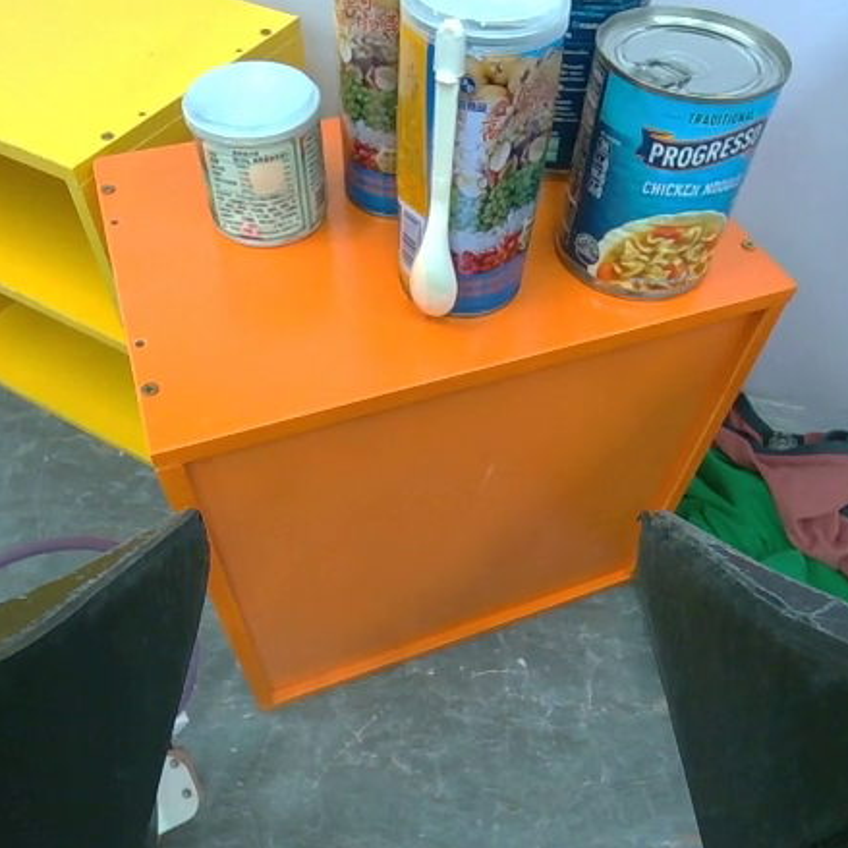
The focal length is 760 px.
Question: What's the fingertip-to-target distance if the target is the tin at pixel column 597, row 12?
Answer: ~14 inches

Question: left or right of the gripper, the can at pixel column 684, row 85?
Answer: right

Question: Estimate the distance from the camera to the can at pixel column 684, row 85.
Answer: ~13 inches

